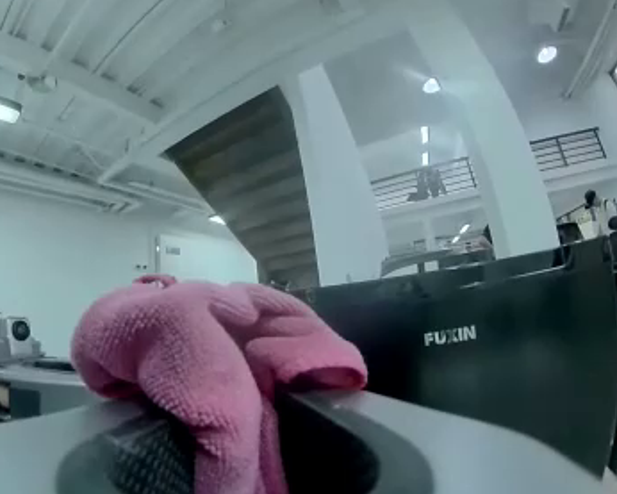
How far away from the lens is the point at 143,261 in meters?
3.195

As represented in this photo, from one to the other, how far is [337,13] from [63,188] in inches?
111.84

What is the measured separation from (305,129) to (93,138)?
2.021 meters

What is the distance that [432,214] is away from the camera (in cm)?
640.4

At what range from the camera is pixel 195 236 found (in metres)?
4.168

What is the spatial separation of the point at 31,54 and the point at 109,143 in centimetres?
122.9

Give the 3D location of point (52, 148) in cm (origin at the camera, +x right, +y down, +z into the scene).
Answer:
(-246.0, -101.7, 181.5)

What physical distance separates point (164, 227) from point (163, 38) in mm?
2816

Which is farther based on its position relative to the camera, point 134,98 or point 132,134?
point 132,134

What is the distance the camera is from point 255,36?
4.988 ft

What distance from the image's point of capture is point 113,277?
2.718m

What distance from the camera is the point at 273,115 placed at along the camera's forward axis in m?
2.094

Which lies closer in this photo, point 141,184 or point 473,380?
point 473,380

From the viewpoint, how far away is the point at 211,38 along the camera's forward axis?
4.741 feet

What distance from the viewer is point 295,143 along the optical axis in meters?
2.321

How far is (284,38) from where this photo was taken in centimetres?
145.8

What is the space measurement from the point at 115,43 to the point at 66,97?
2.192 ft

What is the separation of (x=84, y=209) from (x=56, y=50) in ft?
7.010

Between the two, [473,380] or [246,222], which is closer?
[473,380]

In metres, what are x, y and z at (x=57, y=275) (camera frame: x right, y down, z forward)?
(-2.606, 0.309, 2.060)

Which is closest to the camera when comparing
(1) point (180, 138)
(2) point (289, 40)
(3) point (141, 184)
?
(2) point (289, 40)

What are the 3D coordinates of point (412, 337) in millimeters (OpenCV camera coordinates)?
(113, 95, 282)

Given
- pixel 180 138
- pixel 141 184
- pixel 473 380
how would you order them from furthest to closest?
pixel 141 184 → pixel 180 138 → pixel 473 380
